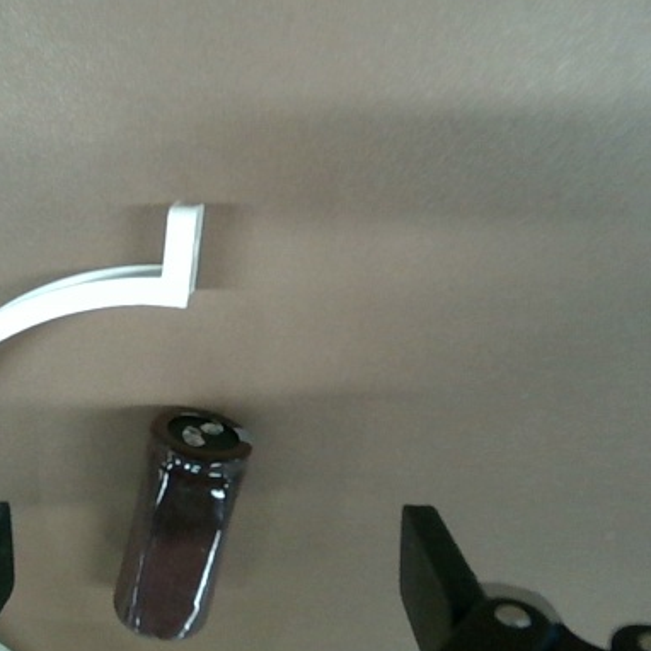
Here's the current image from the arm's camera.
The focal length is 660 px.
- gripper aperture needed for the dark cylindrical electrolytic capacitor? Tell me briefly.
- About 26 mm across.
- what is distance of the dark cylindrical electrolytic capacitor to the camera
Tell me briefly.
- 180 mm from the camera.
- longest dimension the dark cylindrical electrolytic capacitor
Tell me briefly.
- Roughly 66 mm.
